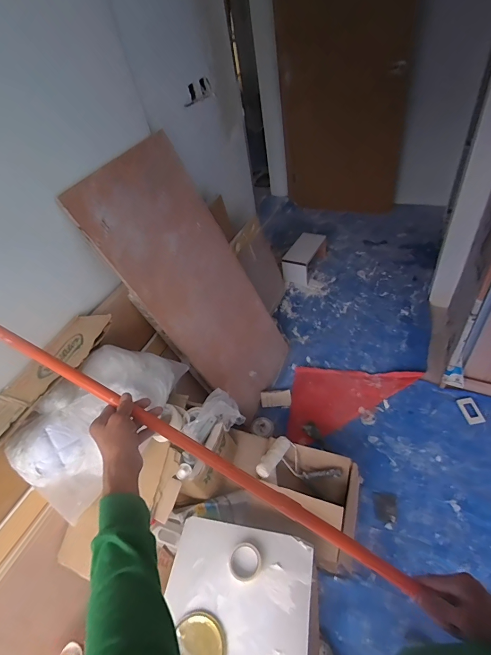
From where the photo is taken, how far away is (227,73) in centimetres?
169.7

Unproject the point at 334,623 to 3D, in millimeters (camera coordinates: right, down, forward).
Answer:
(297, 992, 1136)

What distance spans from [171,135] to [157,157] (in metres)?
0.490

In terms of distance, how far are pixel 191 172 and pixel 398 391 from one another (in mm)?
1589

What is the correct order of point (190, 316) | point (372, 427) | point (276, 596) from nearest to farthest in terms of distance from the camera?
point (276, 596)
point (190, 316)
point (372, 427)

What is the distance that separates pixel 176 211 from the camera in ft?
4.489

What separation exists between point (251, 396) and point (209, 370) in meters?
0.306

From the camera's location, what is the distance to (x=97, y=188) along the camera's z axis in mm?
1127

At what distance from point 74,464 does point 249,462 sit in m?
0.613

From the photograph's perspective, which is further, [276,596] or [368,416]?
[368,416]

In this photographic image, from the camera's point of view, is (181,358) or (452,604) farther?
(181,358)

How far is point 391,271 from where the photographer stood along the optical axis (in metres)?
2.359

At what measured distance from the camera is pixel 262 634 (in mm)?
900

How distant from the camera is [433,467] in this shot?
4.844 feet

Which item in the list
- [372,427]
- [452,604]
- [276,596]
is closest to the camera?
[452,604]

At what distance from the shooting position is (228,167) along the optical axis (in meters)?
1.932

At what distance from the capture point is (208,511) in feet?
3.897

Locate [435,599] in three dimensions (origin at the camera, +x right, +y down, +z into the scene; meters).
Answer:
(0.254, 0.363, 0.451)

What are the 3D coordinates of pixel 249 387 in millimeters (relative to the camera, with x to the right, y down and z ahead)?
(23, 307, 1728)

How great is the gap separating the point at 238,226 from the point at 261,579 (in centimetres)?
179.5

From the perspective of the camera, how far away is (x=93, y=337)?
100.1cm

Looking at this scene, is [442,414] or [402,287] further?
[402,287]

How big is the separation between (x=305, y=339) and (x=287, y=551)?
1199 millimetres
